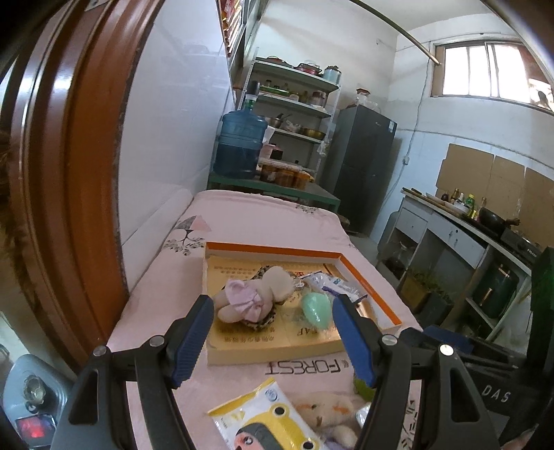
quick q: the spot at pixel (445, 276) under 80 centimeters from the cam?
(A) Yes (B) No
(B)
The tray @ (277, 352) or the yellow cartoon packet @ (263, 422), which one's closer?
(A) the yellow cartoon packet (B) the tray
(A)
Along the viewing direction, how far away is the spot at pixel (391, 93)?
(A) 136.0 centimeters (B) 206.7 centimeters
(B)
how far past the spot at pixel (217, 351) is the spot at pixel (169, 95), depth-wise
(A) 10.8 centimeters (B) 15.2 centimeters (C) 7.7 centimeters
(C)
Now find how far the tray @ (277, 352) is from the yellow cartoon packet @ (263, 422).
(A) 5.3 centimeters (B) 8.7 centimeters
(B)
